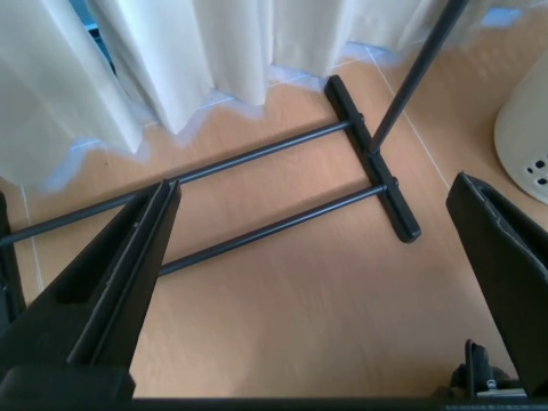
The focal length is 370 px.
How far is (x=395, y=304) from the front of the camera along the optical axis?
0.715m

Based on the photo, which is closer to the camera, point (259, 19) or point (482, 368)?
point (482, 368)

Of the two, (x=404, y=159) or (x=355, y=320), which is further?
(x=404, y=159)

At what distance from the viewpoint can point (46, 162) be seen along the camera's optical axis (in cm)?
73.8

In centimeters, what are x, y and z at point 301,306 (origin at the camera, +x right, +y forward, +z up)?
(5.4, 71.1, -19.2)

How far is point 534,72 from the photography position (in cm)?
68.4

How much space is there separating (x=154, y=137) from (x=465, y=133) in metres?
0.703

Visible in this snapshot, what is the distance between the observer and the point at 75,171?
0.791m

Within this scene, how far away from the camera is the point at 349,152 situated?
2.699 ft

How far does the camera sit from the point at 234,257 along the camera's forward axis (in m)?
0.740

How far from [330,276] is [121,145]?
487mm

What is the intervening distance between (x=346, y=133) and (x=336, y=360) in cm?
47.5

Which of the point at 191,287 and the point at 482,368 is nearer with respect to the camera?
the point at 482,368

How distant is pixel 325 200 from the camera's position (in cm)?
78.4

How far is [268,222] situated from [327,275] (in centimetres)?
15.8

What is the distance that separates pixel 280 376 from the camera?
66.9 centimetres

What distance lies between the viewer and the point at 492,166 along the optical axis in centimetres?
81.9

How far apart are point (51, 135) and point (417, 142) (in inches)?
29.60

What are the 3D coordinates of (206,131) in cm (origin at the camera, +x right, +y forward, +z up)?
(-14.9, 83.5, 16.4)

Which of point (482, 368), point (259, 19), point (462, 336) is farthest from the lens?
point (462, 336)

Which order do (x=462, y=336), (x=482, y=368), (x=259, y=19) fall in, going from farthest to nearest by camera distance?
(x=462, y=336) → (x=259, y=19) → (x=482, y=368)

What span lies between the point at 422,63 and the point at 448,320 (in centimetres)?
47.7

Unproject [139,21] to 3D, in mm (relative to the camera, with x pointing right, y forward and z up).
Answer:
(-184, 518, 255)
